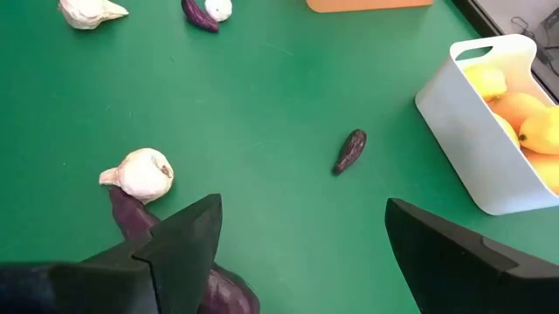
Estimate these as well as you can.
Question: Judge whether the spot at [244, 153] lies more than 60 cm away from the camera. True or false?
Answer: False

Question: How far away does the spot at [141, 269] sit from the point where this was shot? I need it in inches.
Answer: Approx. 2.1 in

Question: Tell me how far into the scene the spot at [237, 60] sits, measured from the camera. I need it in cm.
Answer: Approx. 35.2 cm

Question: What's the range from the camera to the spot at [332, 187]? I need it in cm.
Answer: Approx. 29.8 cm

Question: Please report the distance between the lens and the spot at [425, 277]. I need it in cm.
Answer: Approx. 8.2 cm

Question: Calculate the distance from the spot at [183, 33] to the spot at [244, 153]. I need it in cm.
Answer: Approx. 18.6 cm

